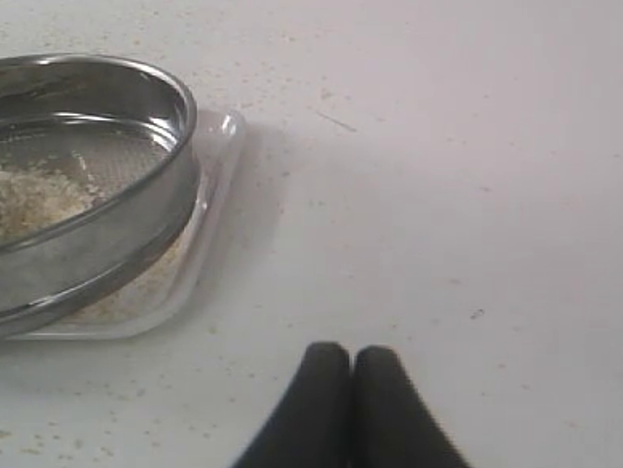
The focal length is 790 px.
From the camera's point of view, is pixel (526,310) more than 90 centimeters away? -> No.
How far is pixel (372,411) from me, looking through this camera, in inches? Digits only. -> 3.8
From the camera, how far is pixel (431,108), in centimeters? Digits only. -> 49.9
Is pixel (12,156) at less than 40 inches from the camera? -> Yes.
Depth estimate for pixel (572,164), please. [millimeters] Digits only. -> 438
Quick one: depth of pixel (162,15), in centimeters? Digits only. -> 65.2
